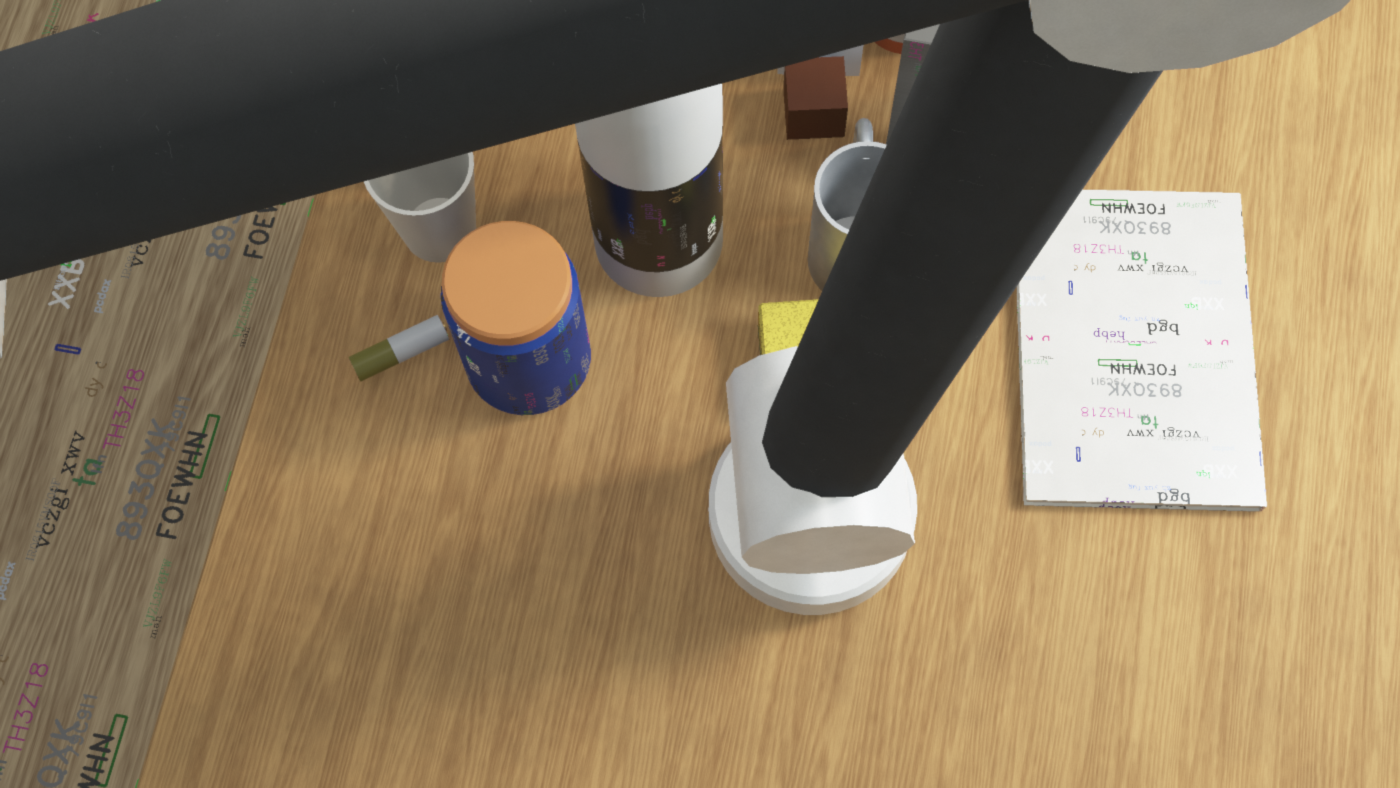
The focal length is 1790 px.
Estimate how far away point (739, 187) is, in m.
1.232
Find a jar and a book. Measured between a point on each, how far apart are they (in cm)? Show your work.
Jar: pixel (516, 317), depth ≈ 105.8 cm
Book: pixel (1141, 357), depth ≈ 117.0 cm
Offset in the image plane ≈ 39.8 cm
Depth offset = 117.0 − 105.8 = 11.2 cm
Straight-line distance = √(offset in the image plane² + depth offset²) = √(39.8² + 11.2²) = 41.3 cm
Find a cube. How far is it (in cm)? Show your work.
Pixel: (815, 98)
Edges: (784, 99), (846, 96)
Size in the image = √((846 − 784)² + (99 − 96)²) = 62 px
Real size ≈ 4.2 cm
Depth = focal length × real size / size in the image = 1790 × 4.2 / 62 = 121.3 cm
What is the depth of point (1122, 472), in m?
1.142
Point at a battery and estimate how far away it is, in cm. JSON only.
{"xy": [399, 348], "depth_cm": 117.5}
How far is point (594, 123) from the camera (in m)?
1.004
